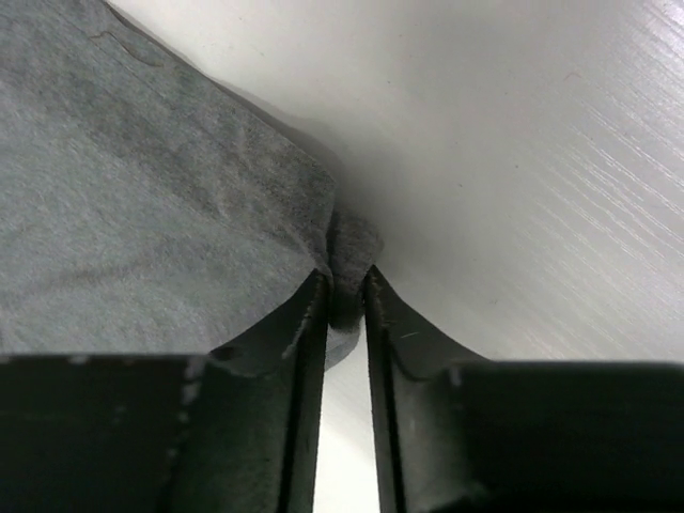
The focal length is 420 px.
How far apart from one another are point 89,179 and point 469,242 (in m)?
0.177

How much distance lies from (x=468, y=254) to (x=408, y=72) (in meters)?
0.058

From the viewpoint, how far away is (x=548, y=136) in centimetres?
11.0

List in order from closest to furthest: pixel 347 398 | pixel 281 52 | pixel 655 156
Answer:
pixel 655 156 < pixel 281 52 < pixel 347 398

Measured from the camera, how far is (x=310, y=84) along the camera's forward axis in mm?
132

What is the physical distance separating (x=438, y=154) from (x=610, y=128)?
0.044 meters

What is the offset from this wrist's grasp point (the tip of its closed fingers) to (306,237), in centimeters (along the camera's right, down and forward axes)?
(-1.5, -2.5, 1.3)

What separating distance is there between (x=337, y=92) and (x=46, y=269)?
20.5 centimetres

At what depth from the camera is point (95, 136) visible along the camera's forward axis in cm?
18.5

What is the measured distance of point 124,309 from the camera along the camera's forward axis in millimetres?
227

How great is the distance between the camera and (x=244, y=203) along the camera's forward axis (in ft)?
0.557

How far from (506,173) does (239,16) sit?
97 mm

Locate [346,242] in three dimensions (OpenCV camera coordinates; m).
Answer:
(0.000, -0.006, 0.153)

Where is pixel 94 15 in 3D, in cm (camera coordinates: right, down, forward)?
(-10.0, -9.7, 16.4)

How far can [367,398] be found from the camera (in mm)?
185

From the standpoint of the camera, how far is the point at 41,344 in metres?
0.275

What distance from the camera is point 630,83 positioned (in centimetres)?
9.8

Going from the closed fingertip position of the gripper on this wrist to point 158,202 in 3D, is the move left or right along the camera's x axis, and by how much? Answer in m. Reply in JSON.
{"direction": "left", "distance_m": 0.083}

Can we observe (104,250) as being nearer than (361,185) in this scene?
No

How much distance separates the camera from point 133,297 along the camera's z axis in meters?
0.220

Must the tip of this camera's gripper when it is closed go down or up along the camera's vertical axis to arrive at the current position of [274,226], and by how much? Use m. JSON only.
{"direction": "up", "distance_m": 0.030}

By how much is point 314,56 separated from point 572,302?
0.355 feet

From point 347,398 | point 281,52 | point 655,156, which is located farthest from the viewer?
point 347,398

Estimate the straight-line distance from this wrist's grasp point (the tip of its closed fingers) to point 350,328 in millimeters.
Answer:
19

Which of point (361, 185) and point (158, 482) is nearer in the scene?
point (158, 482)

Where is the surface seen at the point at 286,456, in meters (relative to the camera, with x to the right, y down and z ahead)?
(-0.009, 0.029, 0.062)

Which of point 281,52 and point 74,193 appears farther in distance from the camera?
point 74,193
